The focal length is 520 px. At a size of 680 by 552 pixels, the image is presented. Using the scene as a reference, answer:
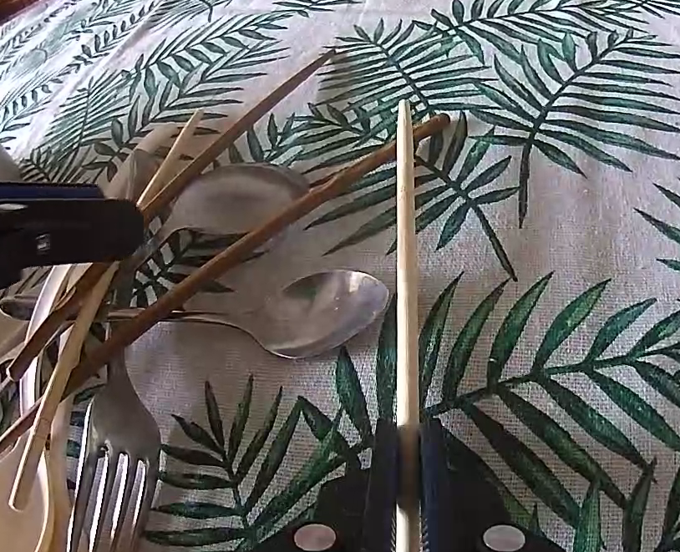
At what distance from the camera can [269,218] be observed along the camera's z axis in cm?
18.2

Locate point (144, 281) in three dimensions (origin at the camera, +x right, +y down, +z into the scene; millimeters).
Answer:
(-75, 1, 188)

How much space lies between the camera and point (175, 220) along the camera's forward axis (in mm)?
187

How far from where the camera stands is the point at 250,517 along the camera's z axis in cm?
12.6

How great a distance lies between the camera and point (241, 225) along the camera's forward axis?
187mm

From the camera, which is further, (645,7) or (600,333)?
(645,7)

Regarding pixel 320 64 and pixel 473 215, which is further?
pixel 320 64

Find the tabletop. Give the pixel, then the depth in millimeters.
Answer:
[662, 164], 158 millimeters

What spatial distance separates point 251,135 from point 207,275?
0.08m

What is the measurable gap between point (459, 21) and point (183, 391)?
221mm

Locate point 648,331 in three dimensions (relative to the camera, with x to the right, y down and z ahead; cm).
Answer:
(8.6, 1.5, 12.5)

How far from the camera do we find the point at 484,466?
0.388 ft

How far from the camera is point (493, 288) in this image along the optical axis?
147 millimetres

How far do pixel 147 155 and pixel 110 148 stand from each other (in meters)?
0.06

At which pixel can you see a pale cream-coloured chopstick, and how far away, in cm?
(406, 266), 15.2 cm

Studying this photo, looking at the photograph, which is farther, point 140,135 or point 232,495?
point 140,135

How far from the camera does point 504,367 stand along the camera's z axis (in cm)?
13.1

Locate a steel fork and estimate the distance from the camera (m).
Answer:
(119, 474), 0.134 m

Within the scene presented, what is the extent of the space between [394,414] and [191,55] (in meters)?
0.27

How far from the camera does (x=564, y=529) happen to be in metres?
0.10
